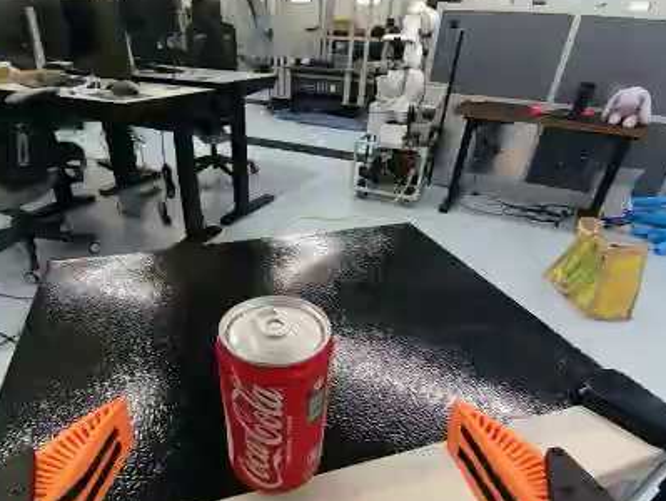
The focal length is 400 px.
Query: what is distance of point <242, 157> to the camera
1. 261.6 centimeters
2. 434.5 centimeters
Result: 1
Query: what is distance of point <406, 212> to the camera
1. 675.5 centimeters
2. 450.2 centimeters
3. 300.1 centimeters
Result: 3
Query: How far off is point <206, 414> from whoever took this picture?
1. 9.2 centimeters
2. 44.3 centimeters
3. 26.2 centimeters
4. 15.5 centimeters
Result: 3
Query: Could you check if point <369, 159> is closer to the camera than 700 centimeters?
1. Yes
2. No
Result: 1
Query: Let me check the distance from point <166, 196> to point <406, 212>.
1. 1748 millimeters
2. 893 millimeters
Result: 1
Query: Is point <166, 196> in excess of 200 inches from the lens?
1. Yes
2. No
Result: 2
